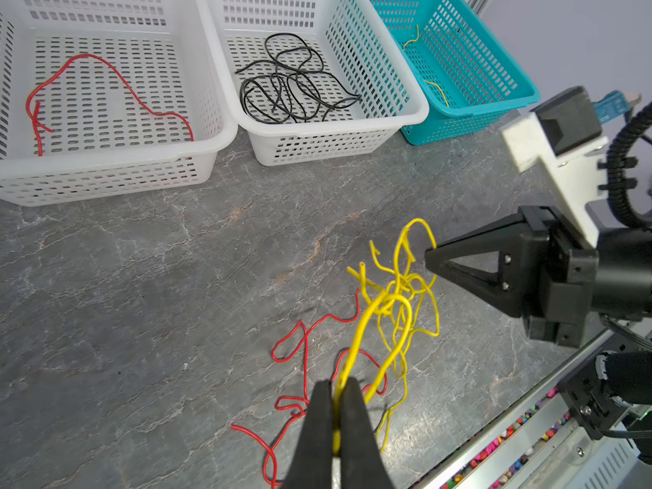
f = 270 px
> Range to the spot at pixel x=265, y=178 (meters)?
around 0.392 m
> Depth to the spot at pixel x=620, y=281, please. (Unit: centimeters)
around 17.1 cm
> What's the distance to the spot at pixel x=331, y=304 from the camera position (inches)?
around 13.6 in
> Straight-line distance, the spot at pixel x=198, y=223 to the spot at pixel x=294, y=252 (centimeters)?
around 12.3 cm
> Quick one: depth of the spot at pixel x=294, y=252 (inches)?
around 14.2 in
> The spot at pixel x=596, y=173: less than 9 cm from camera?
no
